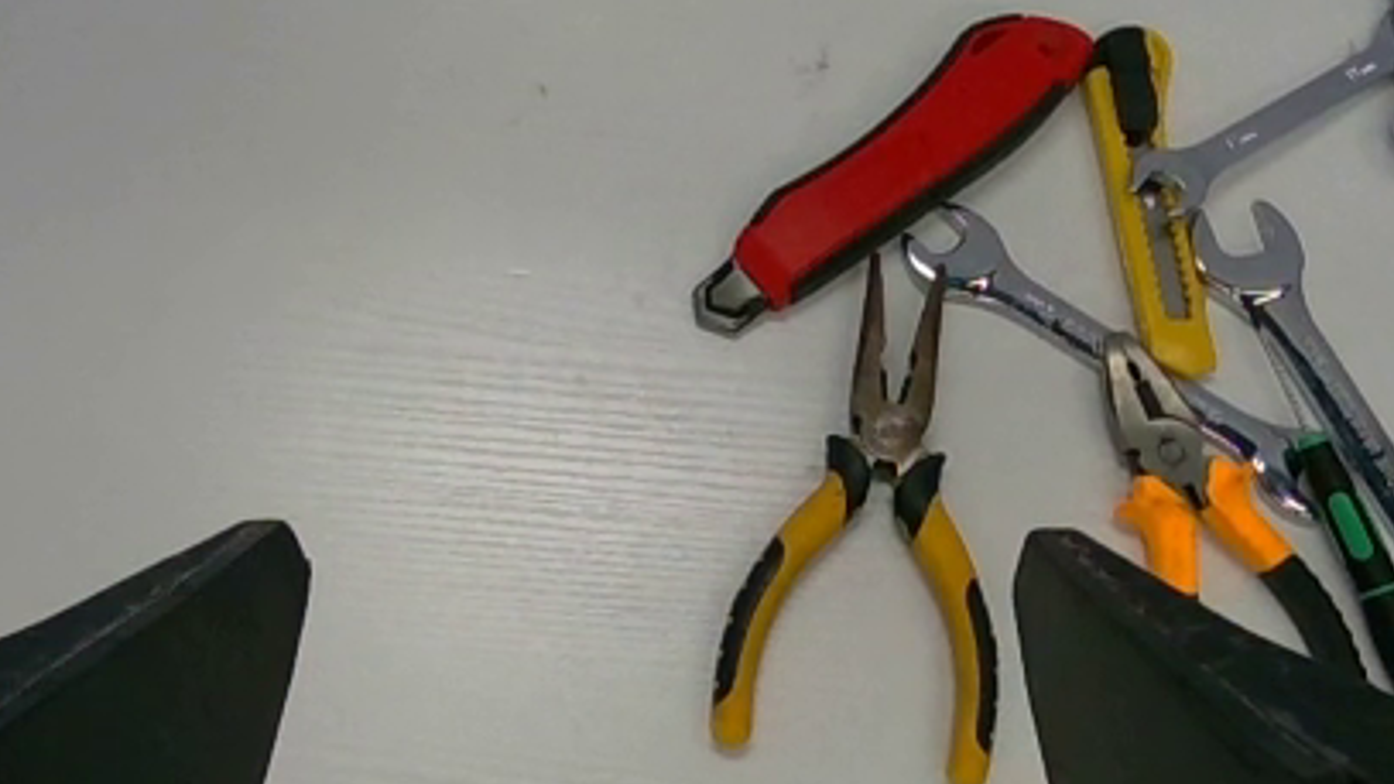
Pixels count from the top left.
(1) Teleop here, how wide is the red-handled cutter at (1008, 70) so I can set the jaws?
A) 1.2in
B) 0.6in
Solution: A
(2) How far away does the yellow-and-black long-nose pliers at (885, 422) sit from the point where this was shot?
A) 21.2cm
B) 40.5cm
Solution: B
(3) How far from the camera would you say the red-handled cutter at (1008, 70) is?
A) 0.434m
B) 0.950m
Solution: A
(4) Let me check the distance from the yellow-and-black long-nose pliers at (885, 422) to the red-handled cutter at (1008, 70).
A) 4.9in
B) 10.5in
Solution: A
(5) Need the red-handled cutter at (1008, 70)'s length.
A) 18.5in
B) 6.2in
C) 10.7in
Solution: B
